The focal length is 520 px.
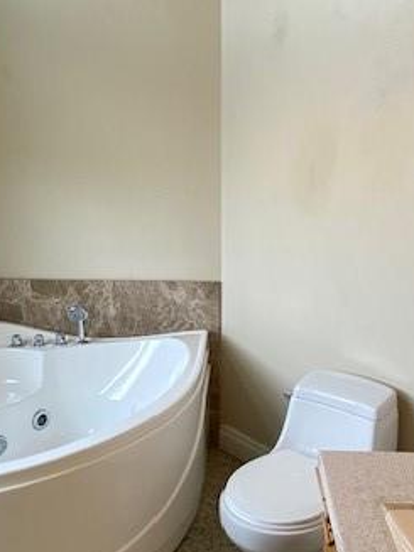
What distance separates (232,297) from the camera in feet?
8.49

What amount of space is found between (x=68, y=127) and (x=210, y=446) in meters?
1.79

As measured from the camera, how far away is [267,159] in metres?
2.29

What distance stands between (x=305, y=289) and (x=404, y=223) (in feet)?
1.76

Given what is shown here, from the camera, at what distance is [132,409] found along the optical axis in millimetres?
2458

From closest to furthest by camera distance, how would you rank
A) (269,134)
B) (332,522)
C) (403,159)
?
(332,522), (403,159), (269,134)

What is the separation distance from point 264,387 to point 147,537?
90cm

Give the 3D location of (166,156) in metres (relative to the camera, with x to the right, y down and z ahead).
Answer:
(-0.19, -0.57, 2.54)

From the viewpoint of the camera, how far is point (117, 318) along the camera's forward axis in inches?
107

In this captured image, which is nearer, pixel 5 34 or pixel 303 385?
pixel 303 385

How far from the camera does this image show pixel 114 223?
263 centimetres

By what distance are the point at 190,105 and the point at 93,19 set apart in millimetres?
579

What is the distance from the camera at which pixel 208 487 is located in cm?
247

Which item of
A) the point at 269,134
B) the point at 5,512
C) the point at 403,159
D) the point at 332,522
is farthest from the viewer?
the point at 269,134

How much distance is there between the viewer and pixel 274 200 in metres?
2.30

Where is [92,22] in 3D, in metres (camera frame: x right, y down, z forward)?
(-0.52, -1.16, 2.46)

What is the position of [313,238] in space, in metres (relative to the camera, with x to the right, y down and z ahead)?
(0.45, -0.15, 2.18)

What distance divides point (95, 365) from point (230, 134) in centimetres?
129

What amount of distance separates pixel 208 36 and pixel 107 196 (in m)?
0.88

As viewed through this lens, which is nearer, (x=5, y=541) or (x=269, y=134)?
(x=5, y=541)

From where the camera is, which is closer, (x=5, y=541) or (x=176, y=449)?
(x=5, y=541)

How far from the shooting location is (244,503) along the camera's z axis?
1652 millimetres

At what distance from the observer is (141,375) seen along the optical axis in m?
2.52
